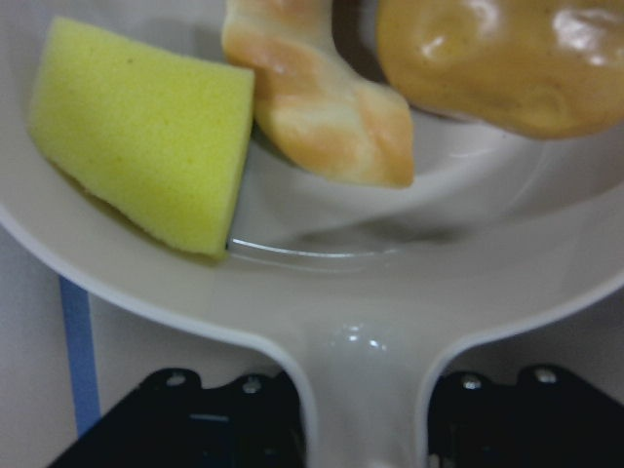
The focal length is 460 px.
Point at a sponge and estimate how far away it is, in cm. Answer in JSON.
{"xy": [143, 122], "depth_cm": 13.6}
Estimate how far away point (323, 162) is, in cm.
14.3
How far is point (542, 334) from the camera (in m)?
0.185
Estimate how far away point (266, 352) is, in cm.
11.7
